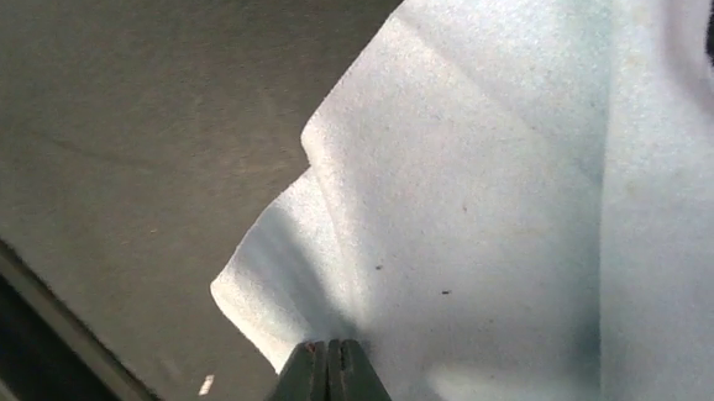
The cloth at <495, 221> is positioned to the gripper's right.
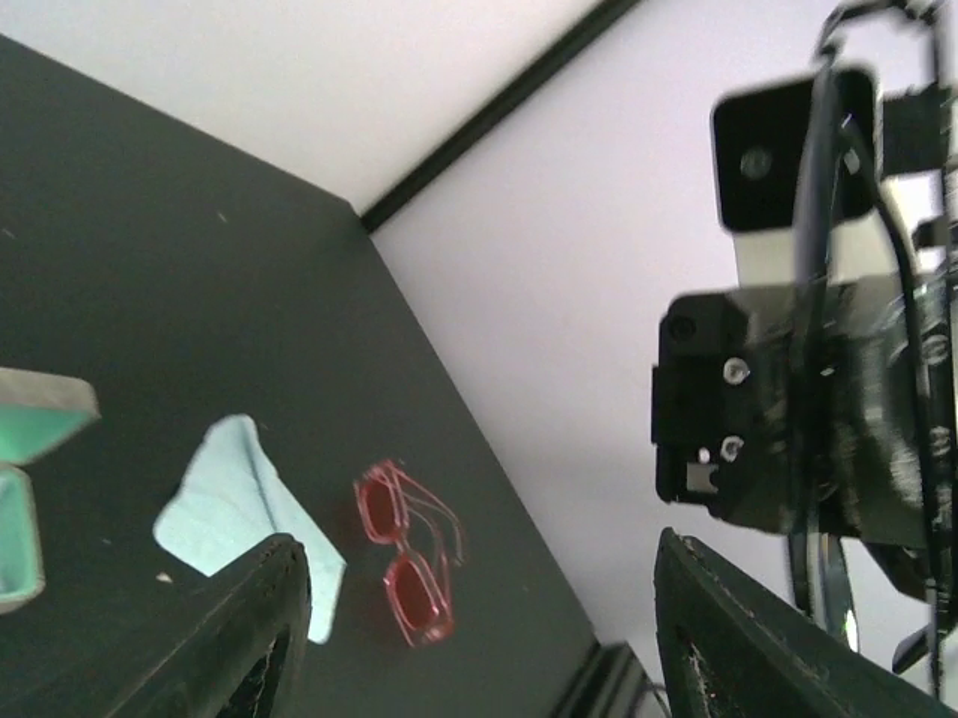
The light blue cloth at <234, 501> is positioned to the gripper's left.
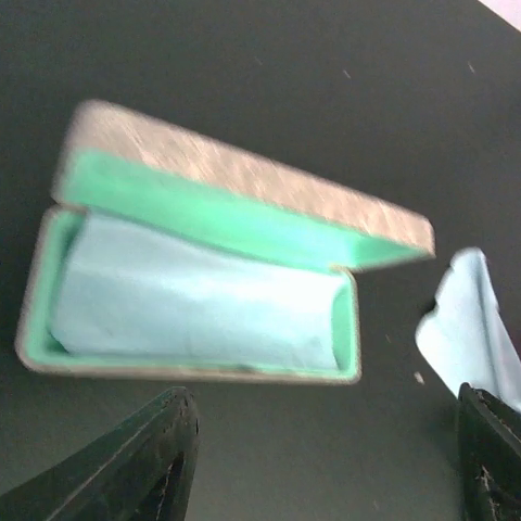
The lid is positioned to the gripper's left.
